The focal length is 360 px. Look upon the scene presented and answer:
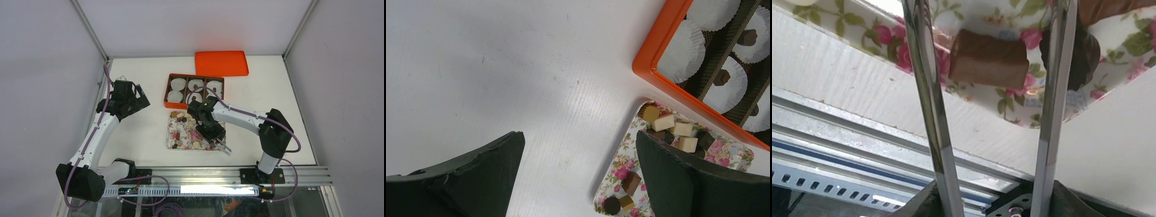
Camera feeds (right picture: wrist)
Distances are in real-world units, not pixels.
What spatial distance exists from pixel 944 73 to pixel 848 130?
10.2 centimetres

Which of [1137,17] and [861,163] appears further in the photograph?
[861,163]

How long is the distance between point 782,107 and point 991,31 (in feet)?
0.469

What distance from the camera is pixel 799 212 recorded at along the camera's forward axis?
0.344 m

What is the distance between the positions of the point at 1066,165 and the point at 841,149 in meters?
0.170

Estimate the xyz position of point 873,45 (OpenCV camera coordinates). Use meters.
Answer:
(-0.039, -0.028, 0.167)

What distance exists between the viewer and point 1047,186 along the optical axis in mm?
119

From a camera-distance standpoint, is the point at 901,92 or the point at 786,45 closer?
the point at 786,45

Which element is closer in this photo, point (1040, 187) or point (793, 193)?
point (1040, 187)

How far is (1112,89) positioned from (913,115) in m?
0.119

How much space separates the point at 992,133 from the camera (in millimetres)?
242

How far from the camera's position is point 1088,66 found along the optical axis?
0.519 feet

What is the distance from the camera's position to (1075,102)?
193mm

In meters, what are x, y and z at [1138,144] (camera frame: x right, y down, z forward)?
(0.128, 0.026, 0.249)

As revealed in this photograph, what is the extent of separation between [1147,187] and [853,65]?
0.862 ft

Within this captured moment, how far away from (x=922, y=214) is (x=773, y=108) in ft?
0.561

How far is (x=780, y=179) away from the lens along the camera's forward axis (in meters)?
0.302

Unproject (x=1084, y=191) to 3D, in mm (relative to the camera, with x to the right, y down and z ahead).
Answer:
(110, 75, 312)

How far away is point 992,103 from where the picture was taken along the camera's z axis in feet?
0.640

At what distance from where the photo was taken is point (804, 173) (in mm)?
294

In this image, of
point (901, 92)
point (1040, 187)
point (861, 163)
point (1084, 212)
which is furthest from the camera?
point (861, 163)

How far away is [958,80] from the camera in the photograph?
169mm

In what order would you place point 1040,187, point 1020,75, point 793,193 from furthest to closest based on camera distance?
1. point 793,193
2. point 1020,75
3. point 1040,187
